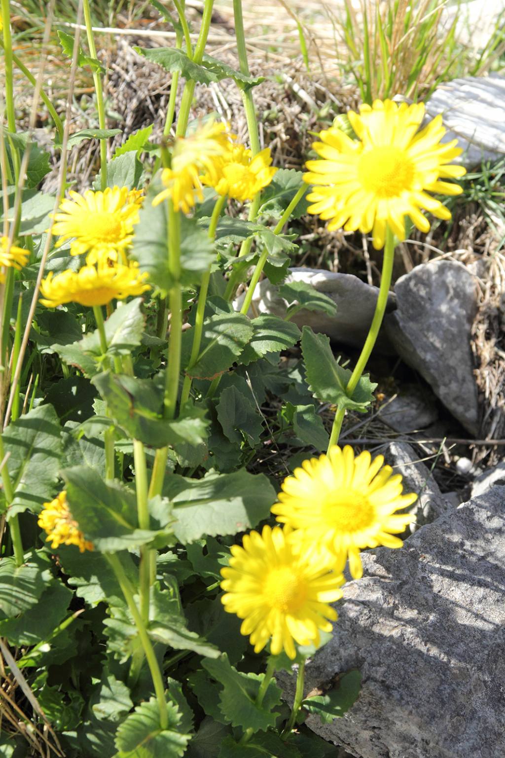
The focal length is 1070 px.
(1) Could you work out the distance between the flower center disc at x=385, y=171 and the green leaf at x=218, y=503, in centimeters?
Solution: 11.9 centimeters
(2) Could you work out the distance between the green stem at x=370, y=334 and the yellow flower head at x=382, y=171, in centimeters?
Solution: 6.0 centimeters
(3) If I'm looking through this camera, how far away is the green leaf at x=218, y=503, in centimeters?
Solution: 35.3 centimeters
